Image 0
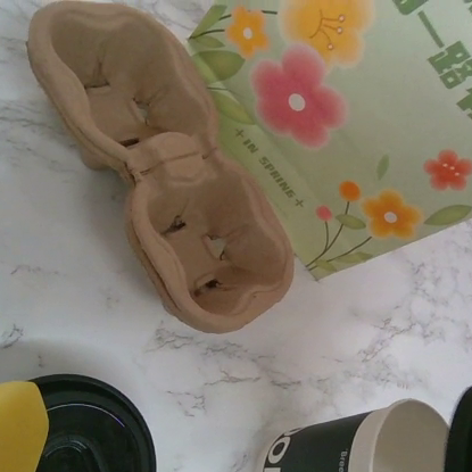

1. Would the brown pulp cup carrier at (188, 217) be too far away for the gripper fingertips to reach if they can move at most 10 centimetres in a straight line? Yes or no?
Yes
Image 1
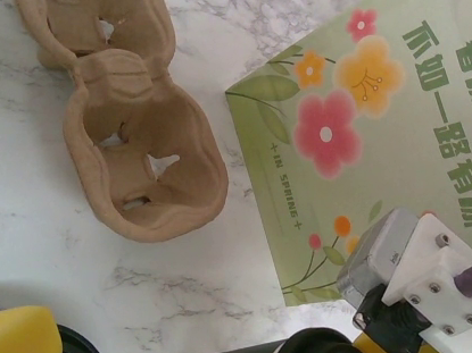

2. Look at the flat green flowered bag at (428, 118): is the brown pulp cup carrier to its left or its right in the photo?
Left
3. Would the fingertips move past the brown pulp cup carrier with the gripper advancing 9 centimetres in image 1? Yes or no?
No
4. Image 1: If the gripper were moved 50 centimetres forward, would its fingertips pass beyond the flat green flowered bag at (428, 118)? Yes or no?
Yes
